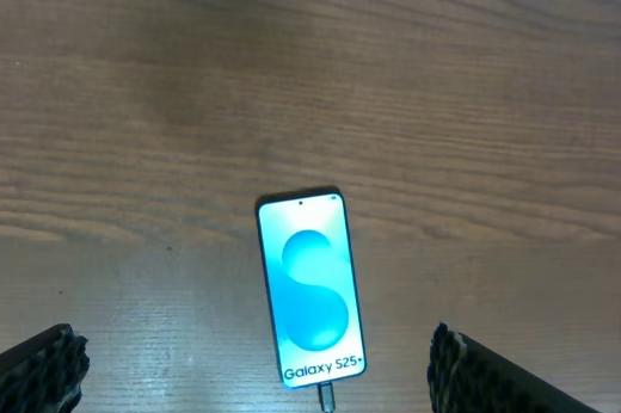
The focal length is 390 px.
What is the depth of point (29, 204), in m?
0.296
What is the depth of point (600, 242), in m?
0.374
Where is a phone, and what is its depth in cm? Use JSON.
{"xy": [301, 216], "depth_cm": 31.9}
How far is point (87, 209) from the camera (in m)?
0.302
